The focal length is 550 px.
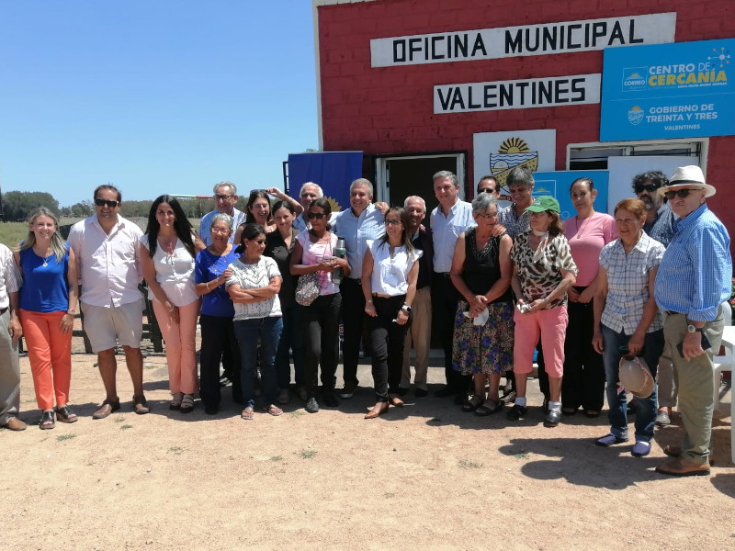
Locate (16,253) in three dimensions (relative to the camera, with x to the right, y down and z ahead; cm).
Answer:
(-287, -18, 444)

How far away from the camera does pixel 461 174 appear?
674 cm

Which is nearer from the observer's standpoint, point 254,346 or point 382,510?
point 382,510

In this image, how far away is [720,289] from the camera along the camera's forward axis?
3222mm

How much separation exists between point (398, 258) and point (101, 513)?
2737 millimetres

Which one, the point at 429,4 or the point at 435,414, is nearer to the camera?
the point at 435,414

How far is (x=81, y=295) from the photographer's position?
15.1 feet

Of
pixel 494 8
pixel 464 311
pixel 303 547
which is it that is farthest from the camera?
pixel 494 8

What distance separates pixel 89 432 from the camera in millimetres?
4380

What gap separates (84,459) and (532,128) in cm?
567

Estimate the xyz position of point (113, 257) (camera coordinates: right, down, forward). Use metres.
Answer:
(-2.10, -0.15, 4.51)

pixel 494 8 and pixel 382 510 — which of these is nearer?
pixel 382 510

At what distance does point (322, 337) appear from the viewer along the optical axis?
15.8 ft

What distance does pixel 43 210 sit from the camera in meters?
4.47

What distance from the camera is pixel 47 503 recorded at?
10.8ft

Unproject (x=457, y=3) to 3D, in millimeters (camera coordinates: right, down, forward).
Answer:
(1065, -3239, 6527)

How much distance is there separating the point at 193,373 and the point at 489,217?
2.88 metres

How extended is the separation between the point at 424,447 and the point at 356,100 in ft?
15.1

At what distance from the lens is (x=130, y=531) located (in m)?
2.96

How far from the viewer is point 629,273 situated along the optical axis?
367 cm

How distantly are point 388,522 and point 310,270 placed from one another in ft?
7.12

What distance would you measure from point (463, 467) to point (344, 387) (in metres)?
1.68

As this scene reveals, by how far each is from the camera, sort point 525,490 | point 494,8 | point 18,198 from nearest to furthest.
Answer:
point 525,490
point 494,8
point 18,198
